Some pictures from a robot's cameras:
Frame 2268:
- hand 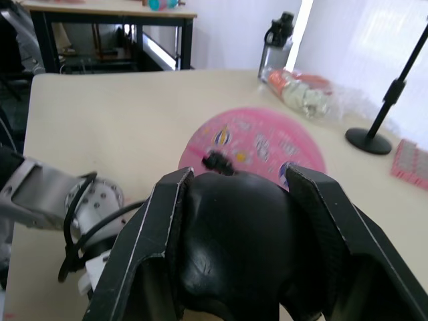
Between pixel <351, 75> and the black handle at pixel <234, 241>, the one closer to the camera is the black handle at pixel <234, 241>.
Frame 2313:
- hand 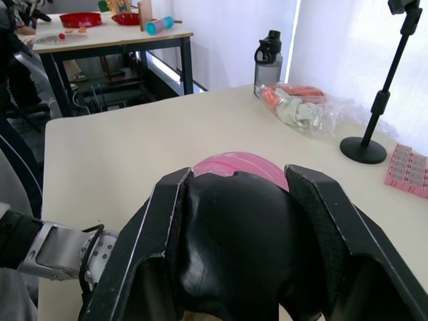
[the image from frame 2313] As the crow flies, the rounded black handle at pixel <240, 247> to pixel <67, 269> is 32.0 cm.
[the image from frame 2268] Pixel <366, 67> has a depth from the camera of 76.9 cm.
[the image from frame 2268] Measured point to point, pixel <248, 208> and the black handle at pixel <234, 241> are 1.0 cm apart.
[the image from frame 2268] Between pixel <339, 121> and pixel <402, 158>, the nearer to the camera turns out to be pixel <402, 158>.
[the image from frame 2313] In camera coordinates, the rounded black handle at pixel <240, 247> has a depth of 6.4 cm.
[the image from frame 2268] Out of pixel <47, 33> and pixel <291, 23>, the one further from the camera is pixel <47, 33>.
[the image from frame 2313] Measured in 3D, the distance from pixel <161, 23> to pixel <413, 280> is 176.0 cm.
